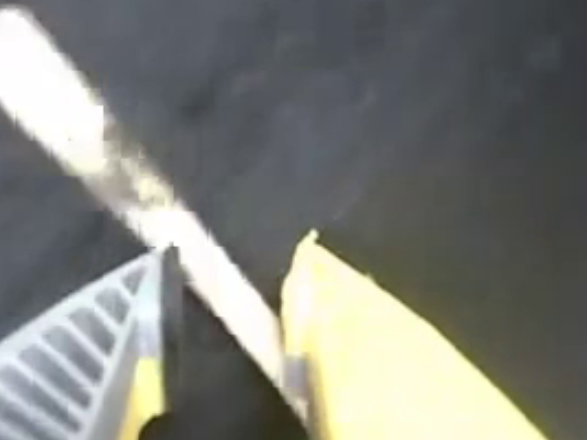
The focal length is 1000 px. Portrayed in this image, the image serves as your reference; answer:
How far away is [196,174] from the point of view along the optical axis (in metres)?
0.129

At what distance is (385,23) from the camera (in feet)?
0.430

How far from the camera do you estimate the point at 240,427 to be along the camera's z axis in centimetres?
13.4

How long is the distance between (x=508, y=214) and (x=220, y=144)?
42mm

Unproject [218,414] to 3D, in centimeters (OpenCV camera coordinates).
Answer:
(-1.0, 2.5, 13.2)

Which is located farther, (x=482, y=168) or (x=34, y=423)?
(x=482, y=168)

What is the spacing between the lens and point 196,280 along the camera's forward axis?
13.0cm

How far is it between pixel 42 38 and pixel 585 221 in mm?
79

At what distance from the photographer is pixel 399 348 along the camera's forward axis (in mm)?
113

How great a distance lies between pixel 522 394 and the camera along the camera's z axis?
0.480 ft

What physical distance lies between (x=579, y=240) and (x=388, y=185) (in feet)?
0.096

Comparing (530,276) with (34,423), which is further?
(530,276)

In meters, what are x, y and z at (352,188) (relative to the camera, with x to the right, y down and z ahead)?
(0.008, -0.004, 0.135)

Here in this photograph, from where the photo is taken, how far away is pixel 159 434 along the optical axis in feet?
0.434

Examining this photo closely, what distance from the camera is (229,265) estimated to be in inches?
5.16

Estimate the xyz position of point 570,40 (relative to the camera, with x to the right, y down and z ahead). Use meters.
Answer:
(0.038, -0.024, 0.138)

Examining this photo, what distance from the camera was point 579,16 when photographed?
13.7 cm

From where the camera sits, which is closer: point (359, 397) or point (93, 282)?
point (359, 397)

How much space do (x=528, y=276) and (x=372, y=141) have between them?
0.030m

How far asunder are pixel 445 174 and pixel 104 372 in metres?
0.055

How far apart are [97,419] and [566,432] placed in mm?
75
